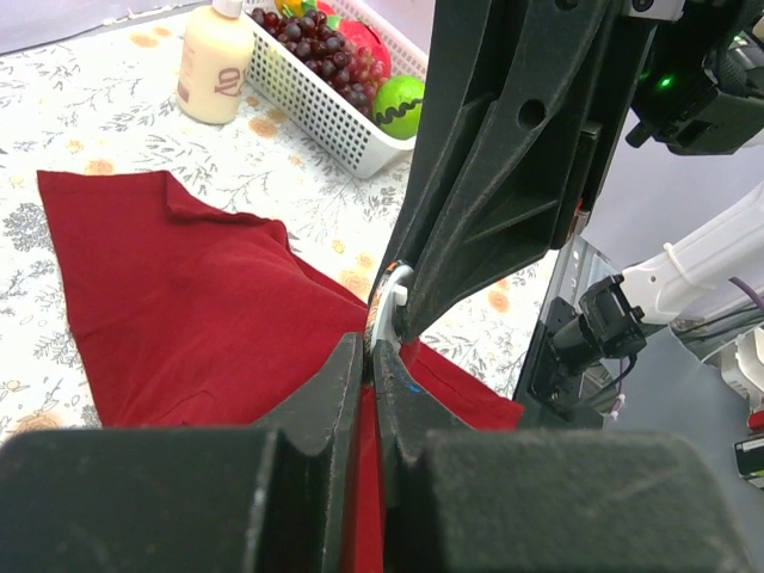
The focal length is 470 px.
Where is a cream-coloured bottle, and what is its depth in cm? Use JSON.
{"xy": [219, 42], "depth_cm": 51.7}
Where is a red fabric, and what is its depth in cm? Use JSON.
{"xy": [199, 322], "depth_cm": 44.3}
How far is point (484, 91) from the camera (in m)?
0.15
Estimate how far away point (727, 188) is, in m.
0.71
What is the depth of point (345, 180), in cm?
65.5
